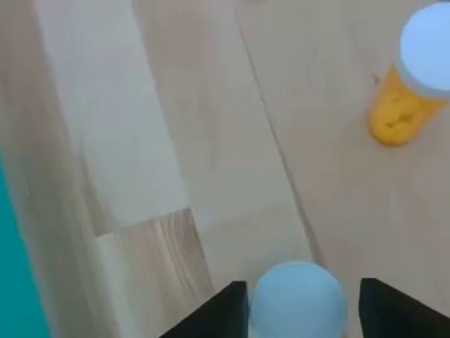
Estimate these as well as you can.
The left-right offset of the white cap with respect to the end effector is 3.9 cm to the right.
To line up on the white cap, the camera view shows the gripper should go up.
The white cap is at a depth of 11.3 cm.
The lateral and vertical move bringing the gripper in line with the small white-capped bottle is 0.2 cm to the left and 0.2 cm down.
